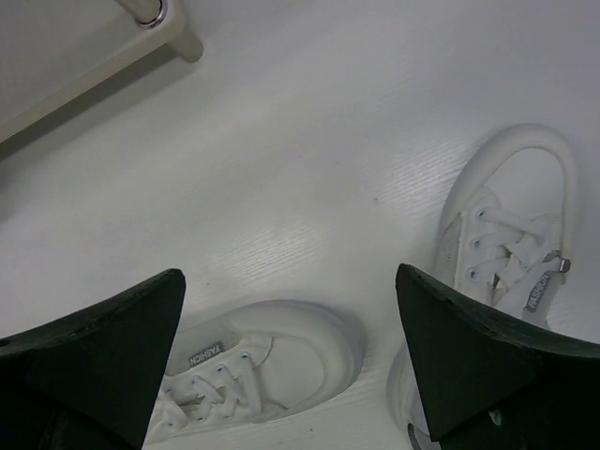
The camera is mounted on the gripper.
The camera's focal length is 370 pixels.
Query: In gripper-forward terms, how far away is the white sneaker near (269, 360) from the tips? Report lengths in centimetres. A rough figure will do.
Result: 2 cm.
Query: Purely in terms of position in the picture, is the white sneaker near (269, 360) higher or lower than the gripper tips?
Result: Lower.
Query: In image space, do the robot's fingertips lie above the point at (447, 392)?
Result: Yes.
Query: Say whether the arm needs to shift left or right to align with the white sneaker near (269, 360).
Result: Left.
